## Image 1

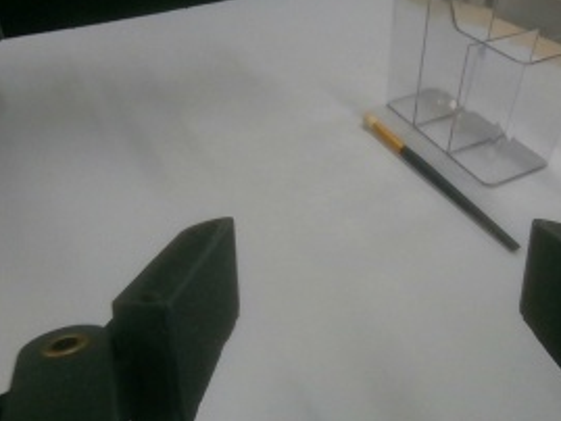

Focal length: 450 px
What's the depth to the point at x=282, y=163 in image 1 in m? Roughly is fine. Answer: The camera is 0.32m from the point at x=282, y=163 in image 1.
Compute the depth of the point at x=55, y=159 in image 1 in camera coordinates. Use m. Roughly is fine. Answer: The camera is 0.34m from the point at x=55, y=159 in image 1.
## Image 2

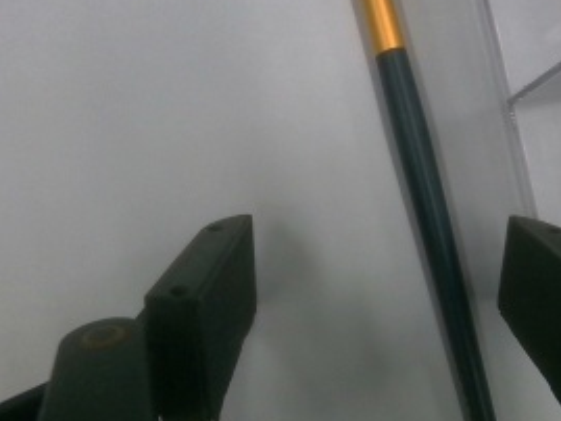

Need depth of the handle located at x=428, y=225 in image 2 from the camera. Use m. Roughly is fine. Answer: 0.10m or so.
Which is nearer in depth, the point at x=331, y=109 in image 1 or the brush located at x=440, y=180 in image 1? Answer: The brush located at x=440, y=180 in image 1, by the look of it.
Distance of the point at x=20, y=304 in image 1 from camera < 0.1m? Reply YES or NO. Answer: NO
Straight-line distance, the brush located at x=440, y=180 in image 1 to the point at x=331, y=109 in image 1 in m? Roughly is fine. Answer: Somewhere around 0.12m.
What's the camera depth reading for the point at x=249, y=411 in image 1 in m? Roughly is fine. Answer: The point at x=249, y=411 in image 1 sits about 0.19m away.
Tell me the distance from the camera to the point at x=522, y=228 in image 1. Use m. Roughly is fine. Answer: 0.25m.
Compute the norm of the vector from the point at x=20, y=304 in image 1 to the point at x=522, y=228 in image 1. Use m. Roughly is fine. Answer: Around 0.27m, point to point.
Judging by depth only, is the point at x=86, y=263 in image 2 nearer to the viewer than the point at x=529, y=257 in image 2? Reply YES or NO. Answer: NO
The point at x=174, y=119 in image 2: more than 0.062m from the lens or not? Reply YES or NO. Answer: YES
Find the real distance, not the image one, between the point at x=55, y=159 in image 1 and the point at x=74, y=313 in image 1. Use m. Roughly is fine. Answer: Around 0.14m, point to point.
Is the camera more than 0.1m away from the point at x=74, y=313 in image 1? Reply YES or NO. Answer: YES
